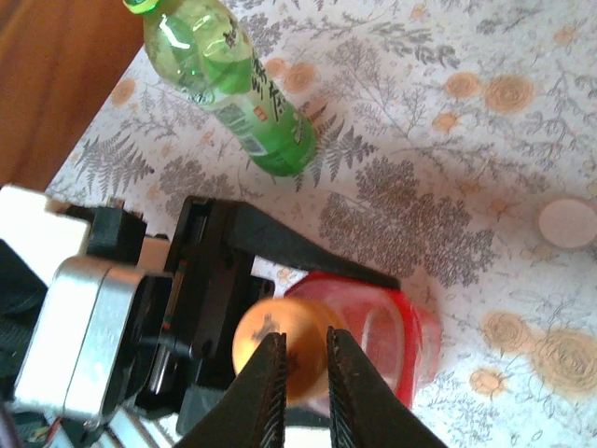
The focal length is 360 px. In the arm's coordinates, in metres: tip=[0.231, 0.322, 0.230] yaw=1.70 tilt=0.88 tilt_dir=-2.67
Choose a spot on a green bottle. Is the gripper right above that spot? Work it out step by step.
Green bottle: pixel (200, 50)
Where the gripper would land: (307, 349)
Gap right in the picture ~ -0.087 m
Gap up in the picture ~ 0.182 m
Picture right, in the arm's axes = (cos(yaw), sin(yaw)) = (cos(1.70), sin(1.70)) = (-0.129, 0.992)
Picture up, in the arm's axes = (-sin(yaw), cos(yaw)) = (-0.992, -0.129)
Move = gap right * picture right + gap up * picture up = -0.087 * (-0.129, 0.992) + 0.182 * (-0.992, -0.129) = (-0.169, -0.110) m
Goal = tip + move = (0.231, 0.322) + (-0.169, -0.110) = (0.062, 0.212) m
Distance to move = sqrt((-0.169)**2 + (-0.110)**2) = 0.202 m
Lined up (within 0.02 m)? 0.202 >= 0.02, so no
